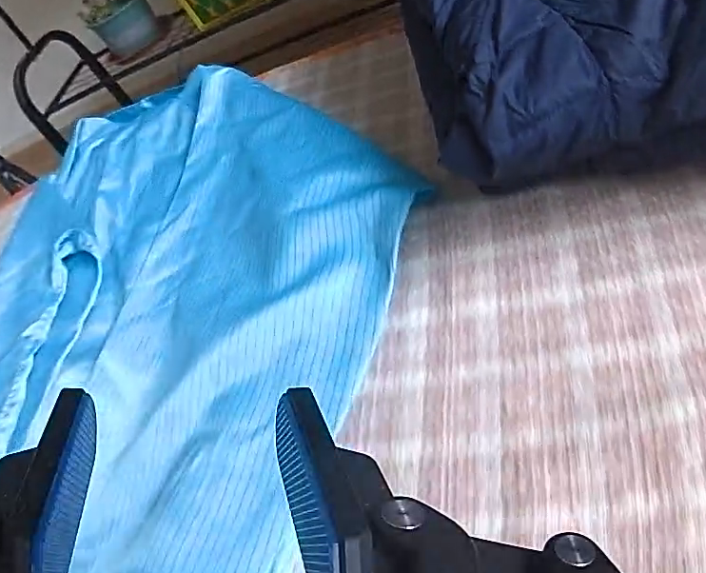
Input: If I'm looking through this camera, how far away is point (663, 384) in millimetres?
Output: ~243 mm
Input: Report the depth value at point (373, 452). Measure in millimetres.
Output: ~281 mm
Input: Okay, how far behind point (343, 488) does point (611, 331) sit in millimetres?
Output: ~186 mm
